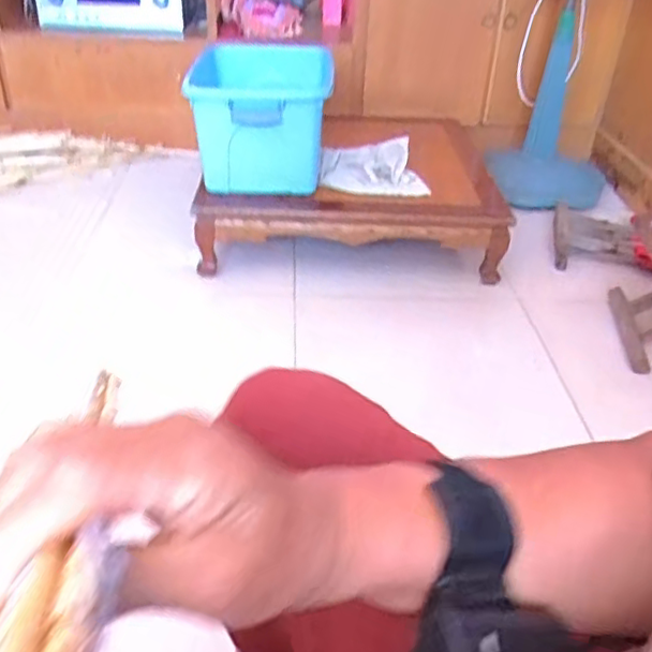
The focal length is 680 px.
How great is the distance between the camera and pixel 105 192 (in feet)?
6.368

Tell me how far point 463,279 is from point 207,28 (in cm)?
124.1

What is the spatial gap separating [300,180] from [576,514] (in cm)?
126.4

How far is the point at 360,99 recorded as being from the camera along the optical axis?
2.468 meters

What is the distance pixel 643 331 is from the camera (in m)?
1.337

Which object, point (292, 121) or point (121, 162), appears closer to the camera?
point (292, 121)

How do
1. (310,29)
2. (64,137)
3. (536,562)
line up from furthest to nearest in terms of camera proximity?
(310,29) > (64,137) > (536,562)

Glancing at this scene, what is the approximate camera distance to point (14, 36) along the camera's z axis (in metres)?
1.939

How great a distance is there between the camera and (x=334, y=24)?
7.622ft

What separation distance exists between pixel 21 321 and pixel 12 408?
0.358 m

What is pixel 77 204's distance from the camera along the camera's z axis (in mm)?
1878

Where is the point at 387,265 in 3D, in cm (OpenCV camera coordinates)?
(13.3, -13.1, 146.5)

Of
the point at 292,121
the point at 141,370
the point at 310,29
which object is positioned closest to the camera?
the point at 292,121

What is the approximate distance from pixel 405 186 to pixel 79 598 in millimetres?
1476

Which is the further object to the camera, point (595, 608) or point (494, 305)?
point (494, 305)

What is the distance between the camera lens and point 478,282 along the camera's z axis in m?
1.525

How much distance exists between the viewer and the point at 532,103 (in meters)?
2.164

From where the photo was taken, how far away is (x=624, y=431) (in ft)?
4.136

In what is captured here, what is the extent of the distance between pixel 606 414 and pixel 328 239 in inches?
25.88

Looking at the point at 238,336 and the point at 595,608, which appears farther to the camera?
the point at 238,336

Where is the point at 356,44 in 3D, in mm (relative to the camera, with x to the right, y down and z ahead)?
(99, -915, 2202)

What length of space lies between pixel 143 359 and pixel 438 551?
1315 millimetres

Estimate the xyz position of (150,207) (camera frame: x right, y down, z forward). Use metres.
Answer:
(-0.485, -0.327, 1.872)
